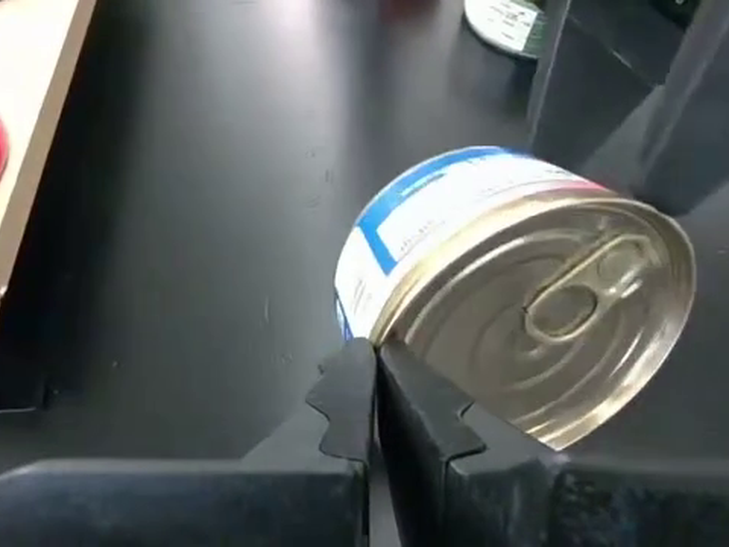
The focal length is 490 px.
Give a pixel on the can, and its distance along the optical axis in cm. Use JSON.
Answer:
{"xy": [529, 310], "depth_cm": 11.2}

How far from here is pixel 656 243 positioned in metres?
0.11

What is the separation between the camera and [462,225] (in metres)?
0.10

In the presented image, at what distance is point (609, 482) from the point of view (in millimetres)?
36

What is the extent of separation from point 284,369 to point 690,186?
4.89 inches

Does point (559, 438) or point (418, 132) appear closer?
point (559, 438)

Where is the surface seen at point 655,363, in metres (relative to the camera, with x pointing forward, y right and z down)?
(0.130, 0.074, 0.023)

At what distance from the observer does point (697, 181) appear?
0.330ft

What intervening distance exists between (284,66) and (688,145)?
203 millimetres

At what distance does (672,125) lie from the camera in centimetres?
9.7

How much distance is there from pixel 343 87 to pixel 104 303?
15.3 cm

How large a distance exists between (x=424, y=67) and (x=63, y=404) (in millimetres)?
226

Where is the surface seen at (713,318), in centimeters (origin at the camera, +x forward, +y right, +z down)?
(19.6, 13.3, 1.7)

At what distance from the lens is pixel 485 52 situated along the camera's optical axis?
273mm

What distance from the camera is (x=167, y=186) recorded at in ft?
0.67

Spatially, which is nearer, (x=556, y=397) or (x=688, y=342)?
(x=556, y=397)

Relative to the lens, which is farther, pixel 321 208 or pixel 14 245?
pixel 321 208

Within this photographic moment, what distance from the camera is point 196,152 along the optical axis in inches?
8.49
